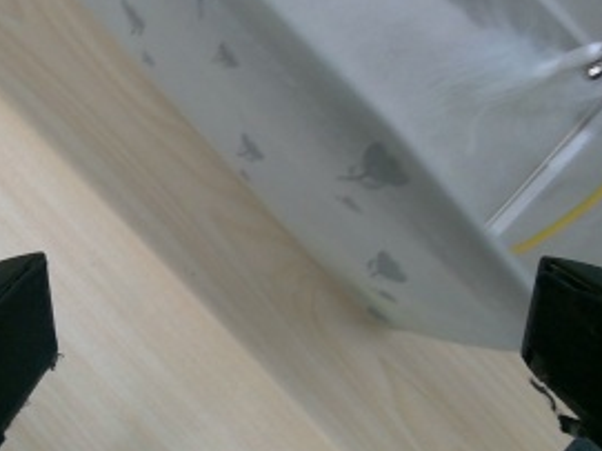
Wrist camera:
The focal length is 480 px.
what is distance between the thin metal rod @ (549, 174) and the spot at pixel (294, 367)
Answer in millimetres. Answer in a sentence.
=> The direct distance between the thin metal rod @ (549, 174) and the spot at pixel (294, 367) works out to 240 millimetres.
